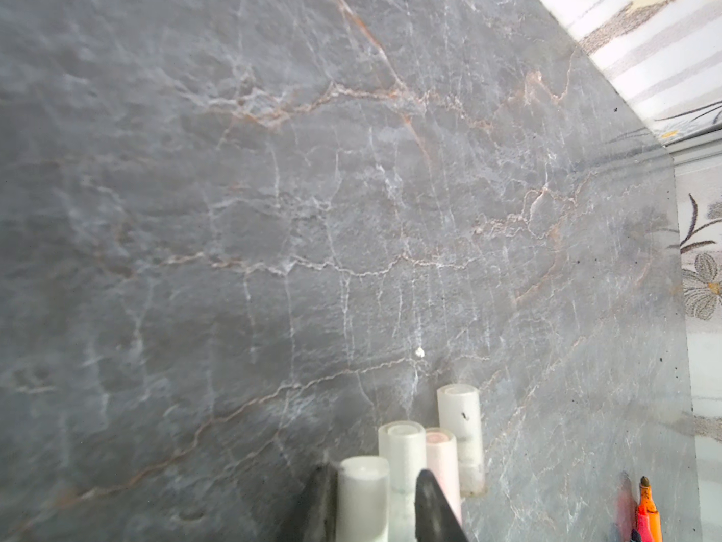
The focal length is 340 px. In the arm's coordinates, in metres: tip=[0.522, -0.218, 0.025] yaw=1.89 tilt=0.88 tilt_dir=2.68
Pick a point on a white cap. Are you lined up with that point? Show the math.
White cap: at (362, 516)
Where the gripper would land if it went straight down: (366, 486)
Offset right in the image: about -0.001 m
Offset up in the image: about -0.008 m
Image right, in the arm's axes = (cos(yaw), sin(yaw)) = (cos(1.89), sin(1.89)) = (-0.314, 0.949)
Image up, in the arm's axes = (-sin(yaw), cos(yaw)) = (-0.949, -0.314)
Move = offset right * image right + offset up * image up = -0.001 * (-0.314, 0.949) + (-0.008) * (-0.949, -0.314) = (0.008, 0.002) m
Goal = tip + move = (0.522, -0.218) + (0.008, 0.002) = (0.530, -0.216) m
Distance to move = sqrt(0.008^2 + 0.002^2) = 0.008 m
Lined up (within 0.02 m)? 0.008 < 0.02, so yes
